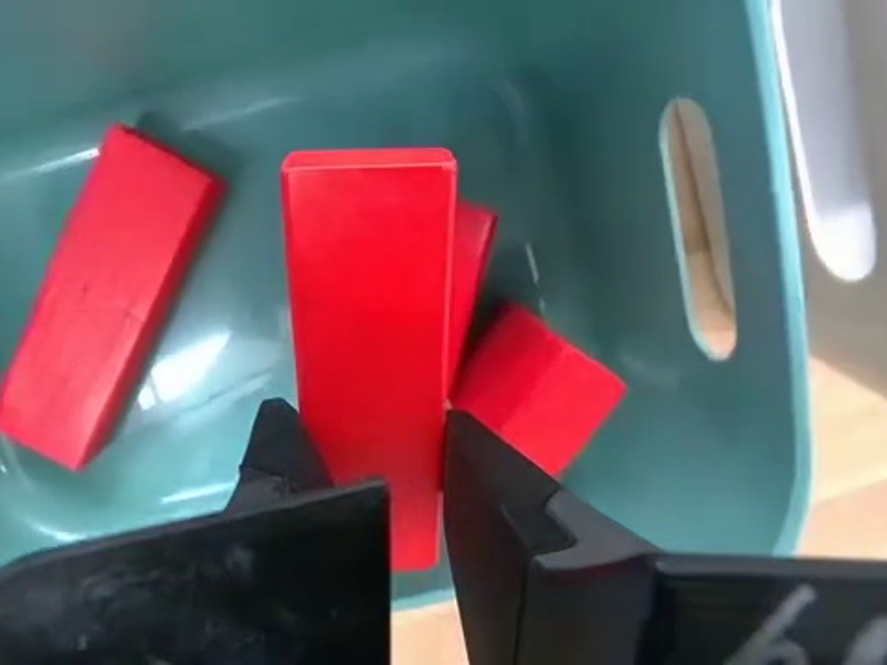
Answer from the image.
1. What depth would a depth sensor at the camera report for the red bar @ (133, 231)?
approximately 149 mm
2. Guess the length of the red bar @ (133, 231).
approximately 88 mm
